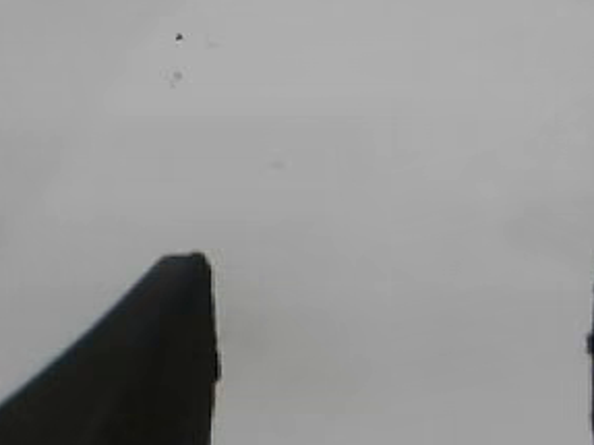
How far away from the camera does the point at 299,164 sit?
1.298ft

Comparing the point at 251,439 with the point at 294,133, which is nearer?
the point at 251,439

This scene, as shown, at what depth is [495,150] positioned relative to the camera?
0.390 meters

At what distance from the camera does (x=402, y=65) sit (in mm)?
412

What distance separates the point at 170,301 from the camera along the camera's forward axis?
0.358 ft

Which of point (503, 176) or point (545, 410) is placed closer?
point (545, 410)

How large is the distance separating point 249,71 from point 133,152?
0.054m

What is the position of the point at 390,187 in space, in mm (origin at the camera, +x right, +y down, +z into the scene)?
(34, -13, 387)

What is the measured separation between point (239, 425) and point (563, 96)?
16.8 cm

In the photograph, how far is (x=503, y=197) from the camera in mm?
381

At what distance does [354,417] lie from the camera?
350mm

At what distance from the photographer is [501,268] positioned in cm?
36.8

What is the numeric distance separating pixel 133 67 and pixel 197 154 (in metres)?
0.050

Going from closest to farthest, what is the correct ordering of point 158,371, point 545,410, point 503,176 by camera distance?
point 158,371, point 545,410, point 503,176

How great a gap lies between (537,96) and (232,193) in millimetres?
120

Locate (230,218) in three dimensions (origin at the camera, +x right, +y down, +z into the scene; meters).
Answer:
(-0.023, -0.002, 0.388)

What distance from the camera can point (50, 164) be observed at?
40.6 centimetres

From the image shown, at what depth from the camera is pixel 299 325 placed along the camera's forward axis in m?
0.366

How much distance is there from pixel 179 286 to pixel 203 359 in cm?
1.2

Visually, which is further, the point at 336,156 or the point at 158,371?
the point at 336,156

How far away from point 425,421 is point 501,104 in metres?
0.124

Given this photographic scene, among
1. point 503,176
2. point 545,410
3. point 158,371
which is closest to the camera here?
point 158,371

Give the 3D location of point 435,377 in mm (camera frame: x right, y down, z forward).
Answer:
(45, 50, 353)
